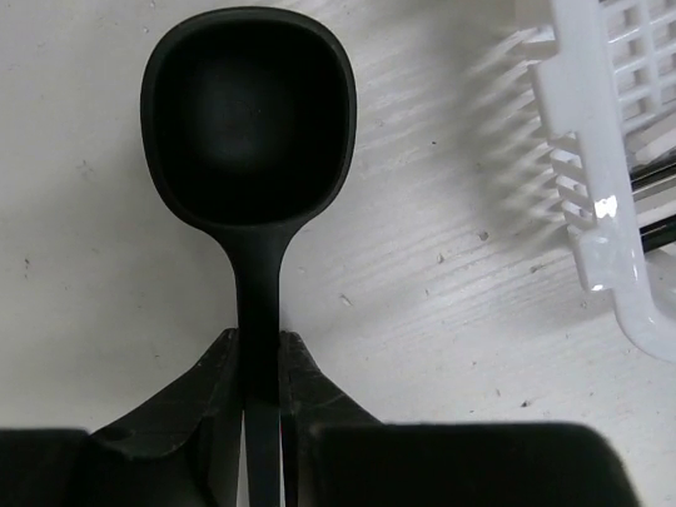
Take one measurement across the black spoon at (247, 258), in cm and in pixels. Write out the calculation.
Actual size ~ 12.5 cm
Edge pixels: (247, 8), (247, 473)
Size in the image = 473 - 8 = 465 px
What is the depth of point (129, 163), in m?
0.131
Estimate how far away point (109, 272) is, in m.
0.142
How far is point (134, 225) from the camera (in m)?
0.137
